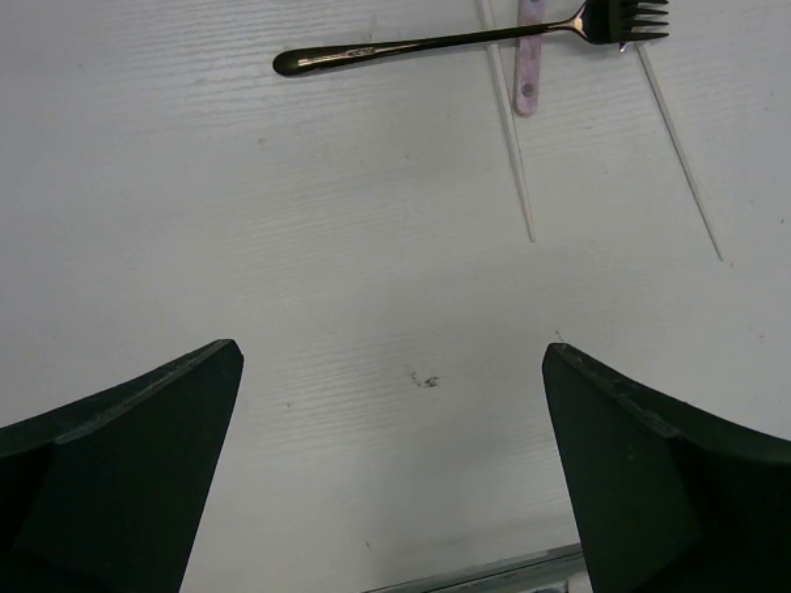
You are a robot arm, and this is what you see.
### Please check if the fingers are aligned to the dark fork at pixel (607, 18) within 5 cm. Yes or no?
no

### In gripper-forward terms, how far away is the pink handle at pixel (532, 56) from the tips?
18.4 cm

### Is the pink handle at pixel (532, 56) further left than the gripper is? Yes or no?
no

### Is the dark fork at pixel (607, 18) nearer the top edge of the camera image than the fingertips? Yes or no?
yes

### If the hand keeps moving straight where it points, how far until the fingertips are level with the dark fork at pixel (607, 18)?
18.8 cm

